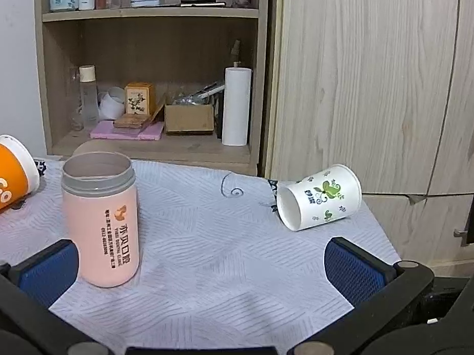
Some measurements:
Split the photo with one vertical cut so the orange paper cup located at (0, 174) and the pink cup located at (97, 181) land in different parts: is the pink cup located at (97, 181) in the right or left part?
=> right
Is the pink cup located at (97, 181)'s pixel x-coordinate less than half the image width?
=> yes
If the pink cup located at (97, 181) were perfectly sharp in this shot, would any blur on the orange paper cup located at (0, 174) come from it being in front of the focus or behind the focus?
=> behind the focus
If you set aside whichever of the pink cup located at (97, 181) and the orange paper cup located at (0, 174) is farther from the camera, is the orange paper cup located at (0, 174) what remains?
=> no
